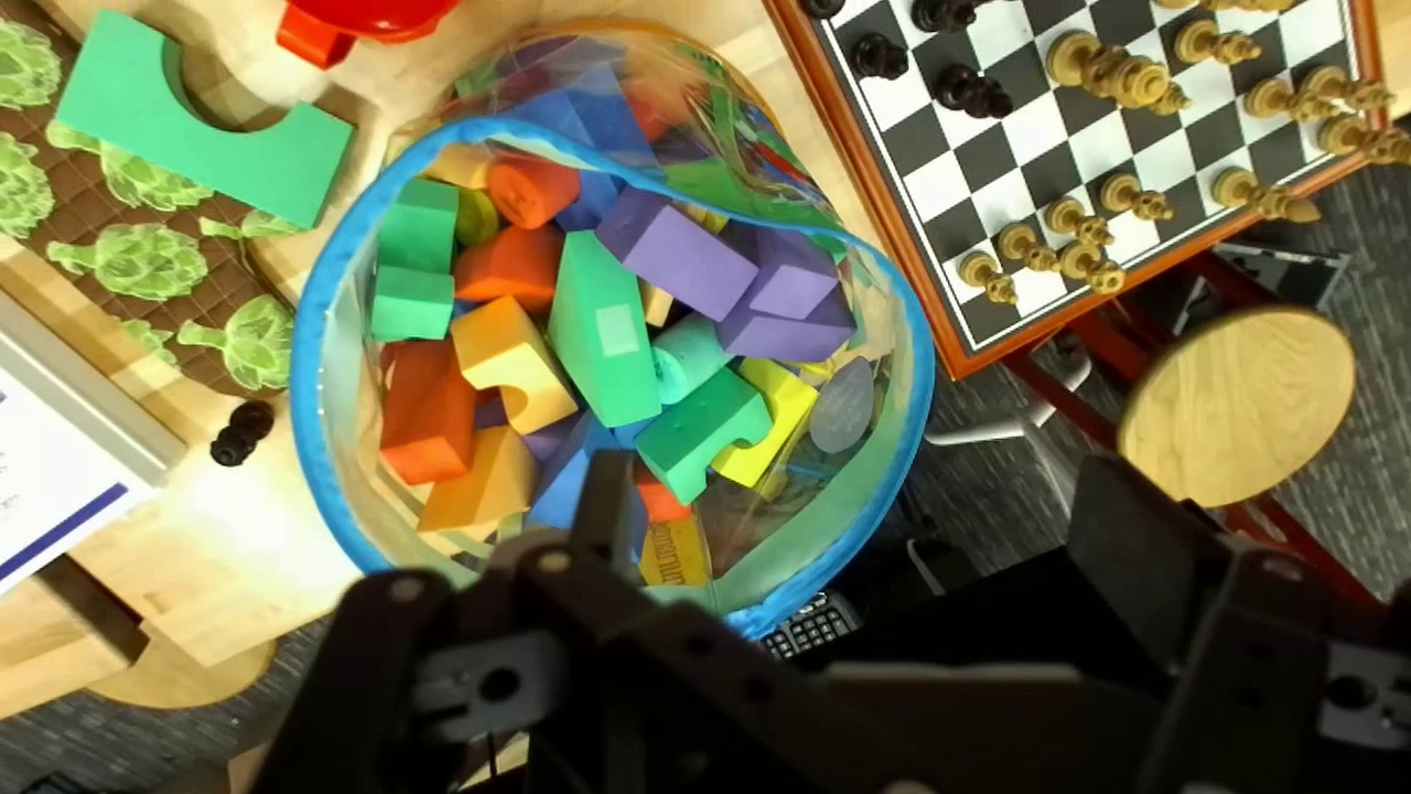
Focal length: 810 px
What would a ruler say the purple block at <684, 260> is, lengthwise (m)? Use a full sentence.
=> Based on the photo, the length of the purple block at <684, 260> is estimated at 0.081 metres.
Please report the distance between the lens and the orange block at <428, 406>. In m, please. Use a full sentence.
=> The z-distance from the camera to the orange block at <428, 406> is 0.437 metres.
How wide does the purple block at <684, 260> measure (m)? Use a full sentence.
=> For the purple block at <684, 260>, the width is 0.036 metres.
